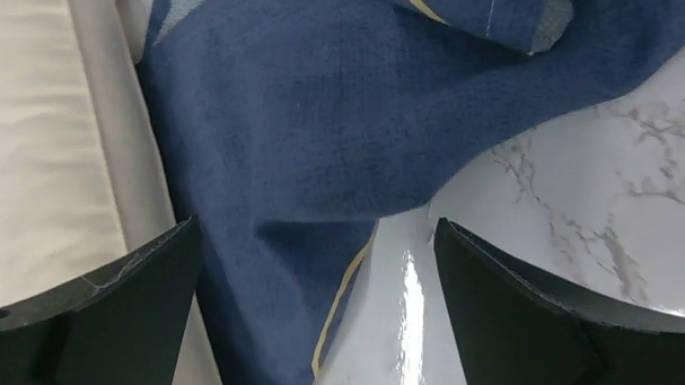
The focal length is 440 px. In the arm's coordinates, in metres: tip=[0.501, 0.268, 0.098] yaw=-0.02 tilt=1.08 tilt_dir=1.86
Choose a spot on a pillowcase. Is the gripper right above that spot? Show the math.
Pillowcase: pixel (335, 101)
Where the gripper would land: (400, 228)
Gap right in the image ≈ -0.012 m
Gap up in the image ≈ 0.056 m
Image right, in the arm's axes = (cos(yaw), sin(yaw)) = (cos(-0.02), sin(-0.02)) = (1.000, -0.020)
Image up, in the arm's axes = (-sin(yaw), cos(yaw)) = (0.020, 1.000)
Move = gap right × image right + gap up × image up = -0.012 × (1.000, -0.020) + 0.056 × (0.020, 1.000) = (-0.011, 0.056) m
New position = tip + move = (0.501, 0.268) + (-0.011, 0.056) = (0.490, 0.324) m
Distance to move = √((-0.011)² + 0.056²) = 0.057 m
Lined up (within 0.02 m)? 0.057 ≥ 0.02, so no
